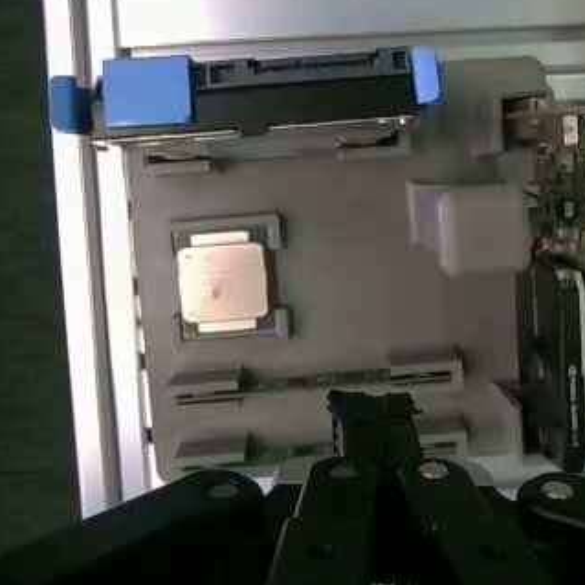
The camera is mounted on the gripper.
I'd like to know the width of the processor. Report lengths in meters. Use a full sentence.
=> The true width of the processor is 0.043 meters.
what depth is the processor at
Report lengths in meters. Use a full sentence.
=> Seen from the camera, the processor lies at a depth of 0.355 meters.
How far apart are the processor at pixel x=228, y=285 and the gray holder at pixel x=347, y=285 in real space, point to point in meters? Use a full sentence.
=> The vector from the processor to the gray holder has a length of 0.061 meters.
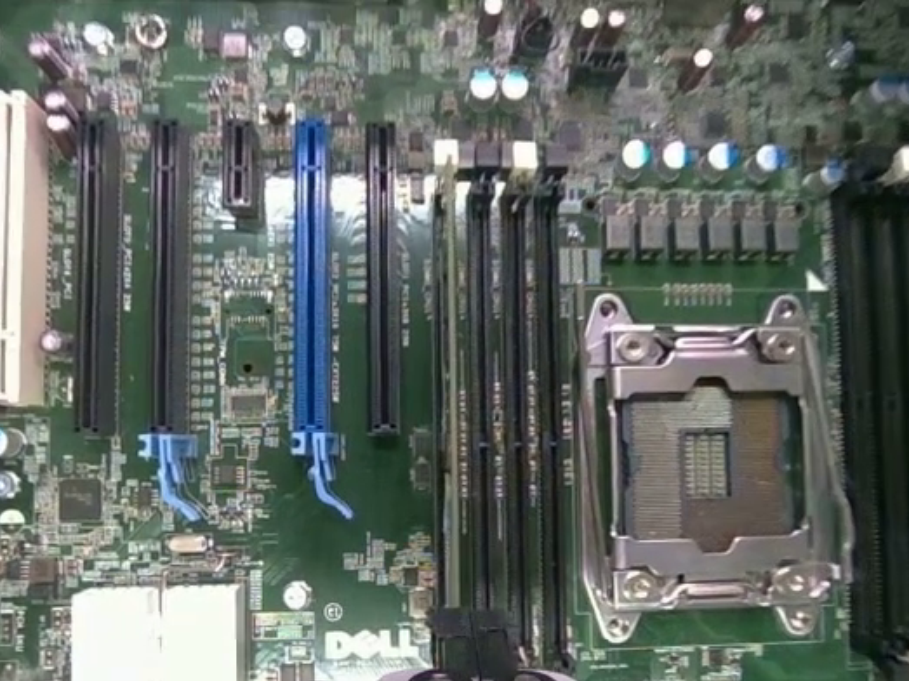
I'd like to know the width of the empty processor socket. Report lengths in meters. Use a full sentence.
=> The true width of the empty processor socket is 0.052 meters.
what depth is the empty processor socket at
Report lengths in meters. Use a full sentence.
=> Seen from the camera, the empty processor socket lies at a depth of 0.204 meters.
